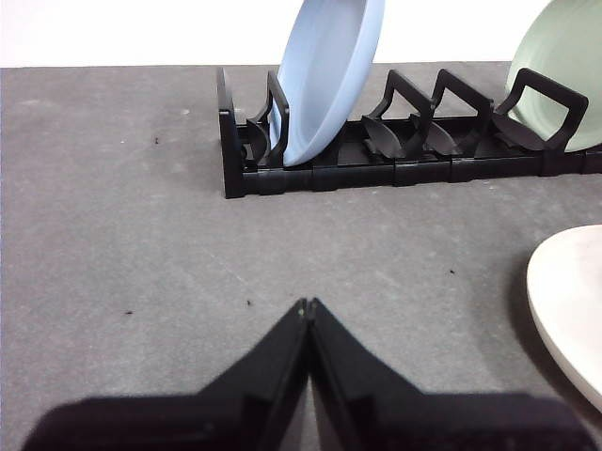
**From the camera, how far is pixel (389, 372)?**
8.6 centimetres

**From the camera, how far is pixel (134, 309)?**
26.6 centimetres

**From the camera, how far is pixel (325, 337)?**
10.2 centimetres

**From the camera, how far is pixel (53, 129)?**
46.3 centimetres

